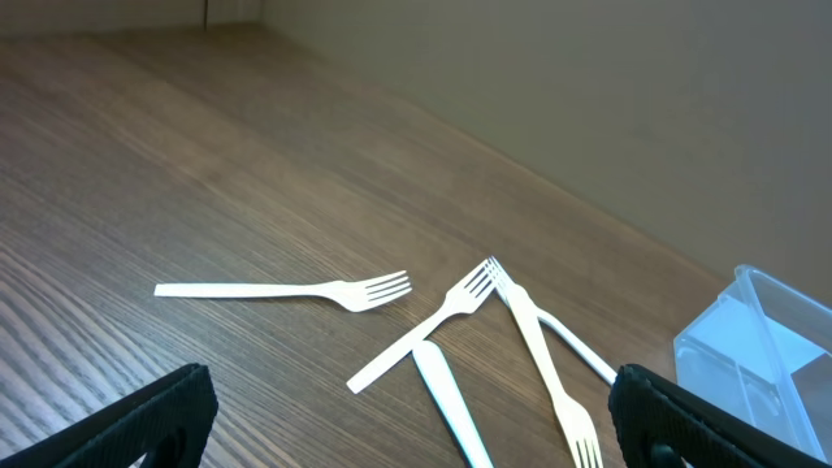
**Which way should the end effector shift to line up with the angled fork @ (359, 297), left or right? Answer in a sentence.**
Relative to my fingers, the angled fork @ (359, 297) is on my left.

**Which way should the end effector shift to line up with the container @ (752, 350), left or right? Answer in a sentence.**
Relative to my fingers, the container @ (752, 350) is on my right.

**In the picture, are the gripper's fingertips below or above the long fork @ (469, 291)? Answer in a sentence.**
The gripper's fingertips appear below the long fork @ (469, 291) in the picture.

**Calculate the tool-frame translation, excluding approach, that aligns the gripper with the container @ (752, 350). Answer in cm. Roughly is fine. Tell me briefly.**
Shift 25 cm right and 14 cm down.

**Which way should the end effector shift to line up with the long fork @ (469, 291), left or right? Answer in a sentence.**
Relative to my fingers, the long fork @ (469, 291) is on my right.

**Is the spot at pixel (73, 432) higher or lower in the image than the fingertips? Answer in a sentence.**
In the image, the spot at pixel (73, 432) appears lower than the fingertips.

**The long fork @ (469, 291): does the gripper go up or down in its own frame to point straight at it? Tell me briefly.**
It's down.

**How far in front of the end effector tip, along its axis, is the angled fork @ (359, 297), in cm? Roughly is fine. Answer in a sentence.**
Along where the gripper points, the separation between its tips and the angled fork @ (359, 297) is 19 cm.

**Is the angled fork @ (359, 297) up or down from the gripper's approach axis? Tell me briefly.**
You'd move down.

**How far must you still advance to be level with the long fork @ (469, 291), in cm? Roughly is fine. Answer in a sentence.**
The approach depth from the fingertips to the long fork @ (469, 291) is about 24 cm.

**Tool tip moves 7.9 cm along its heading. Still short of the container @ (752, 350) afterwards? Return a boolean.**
true

